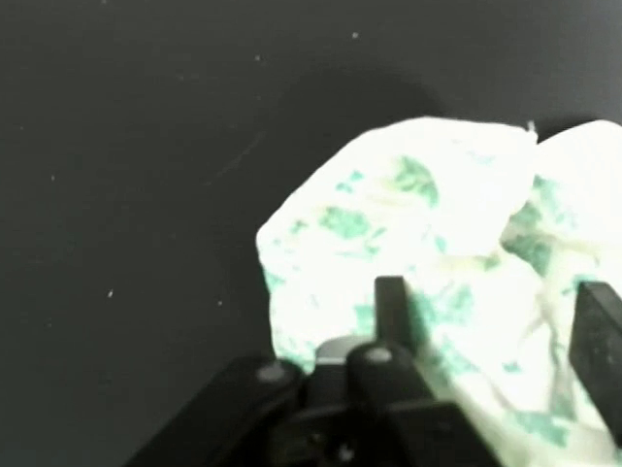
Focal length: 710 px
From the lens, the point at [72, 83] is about 206 millimeters away.
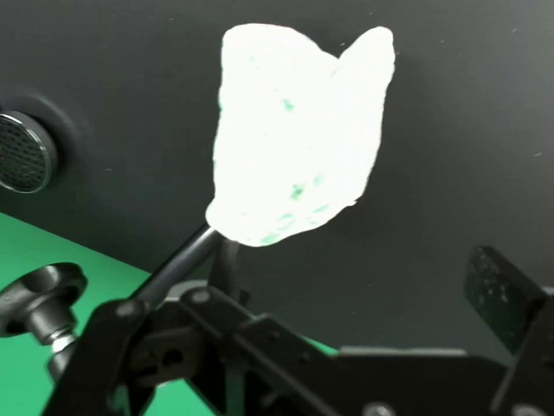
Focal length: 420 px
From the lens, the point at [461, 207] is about 408 millimeters away.
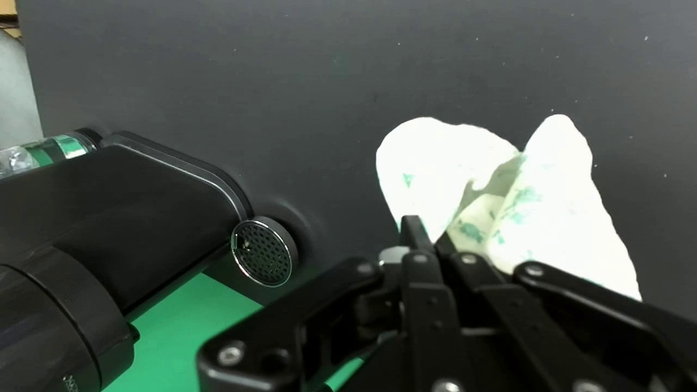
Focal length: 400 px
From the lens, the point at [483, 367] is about 85 millimeters away.
